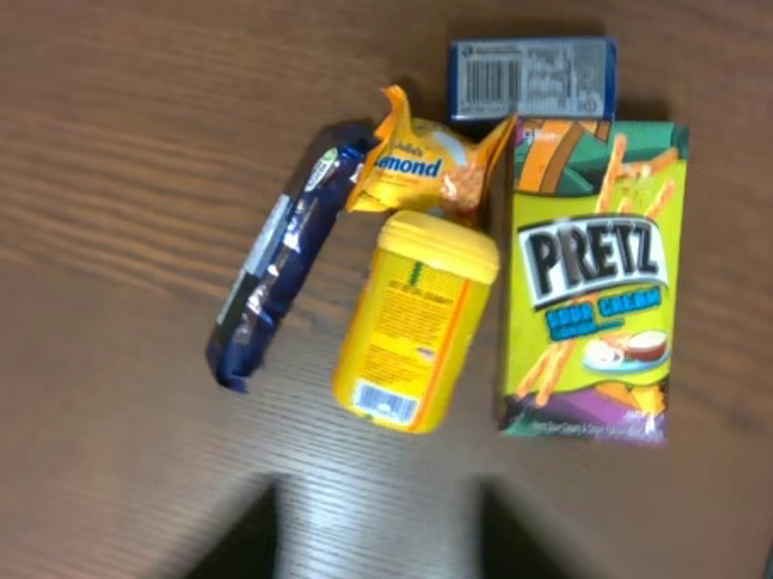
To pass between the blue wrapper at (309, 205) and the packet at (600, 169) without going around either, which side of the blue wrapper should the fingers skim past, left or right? right
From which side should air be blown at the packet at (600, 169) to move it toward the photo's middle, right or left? right
